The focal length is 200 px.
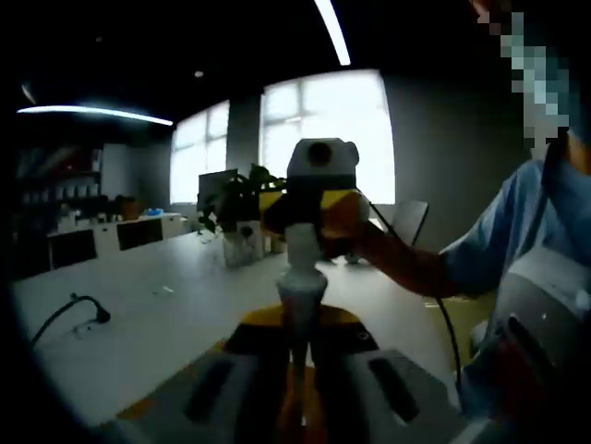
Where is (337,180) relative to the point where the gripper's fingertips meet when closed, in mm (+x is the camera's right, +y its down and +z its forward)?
(40, -91, 70)

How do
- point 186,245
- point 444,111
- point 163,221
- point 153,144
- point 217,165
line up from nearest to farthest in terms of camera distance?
point 186,245 → point 444,111 → point 163,221 → point 217,165 → point 153,144

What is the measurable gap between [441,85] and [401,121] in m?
0.93

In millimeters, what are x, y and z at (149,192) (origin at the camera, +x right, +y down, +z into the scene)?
(-3659, -656, 3555)

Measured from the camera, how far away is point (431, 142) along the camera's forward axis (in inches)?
70.29

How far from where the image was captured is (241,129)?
2.61 m

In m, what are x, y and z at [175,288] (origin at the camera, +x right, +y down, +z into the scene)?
(-0.323, 0.174, 0.400)

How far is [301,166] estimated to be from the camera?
0.654 ft

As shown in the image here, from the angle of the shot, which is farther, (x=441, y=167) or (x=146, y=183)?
(x=146, y=183)

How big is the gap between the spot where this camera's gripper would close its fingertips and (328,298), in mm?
309

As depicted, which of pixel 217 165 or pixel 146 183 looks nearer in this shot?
pixel 217 165

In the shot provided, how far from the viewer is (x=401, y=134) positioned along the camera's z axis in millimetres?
1920

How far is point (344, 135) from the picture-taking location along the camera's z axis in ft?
7.17

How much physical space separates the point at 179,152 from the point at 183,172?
0.49 m

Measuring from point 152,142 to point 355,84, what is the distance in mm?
4591

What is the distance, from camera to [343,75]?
2.05m

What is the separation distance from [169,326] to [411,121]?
8.610 ft

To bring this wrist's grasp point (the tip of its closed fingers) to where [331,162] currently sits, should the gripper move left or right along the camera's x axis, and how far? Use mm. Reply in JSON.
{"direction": "right", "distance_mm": 34}

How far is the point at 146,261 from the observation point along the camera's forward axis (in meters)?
0.55

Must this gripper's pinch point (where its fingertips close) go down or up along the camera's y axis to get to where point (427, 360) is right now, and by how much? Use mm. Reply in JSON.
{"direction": "down", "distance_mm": 148}

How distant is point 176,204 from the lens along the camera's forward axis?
3.32 meters

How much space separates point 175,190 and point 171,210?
0.45 m

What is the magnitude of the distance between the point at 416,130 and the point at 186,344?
2578mm

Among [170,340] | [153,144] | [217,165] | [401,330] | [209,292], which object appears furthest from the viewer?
[153,144]

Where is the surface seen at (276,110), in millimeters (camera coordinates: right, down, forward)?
(-357, -1565, 2441)

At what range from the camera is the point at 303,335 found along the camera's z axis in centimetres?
9.2

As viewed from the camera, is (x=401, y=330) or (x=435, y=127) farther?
(x=435, y=127)
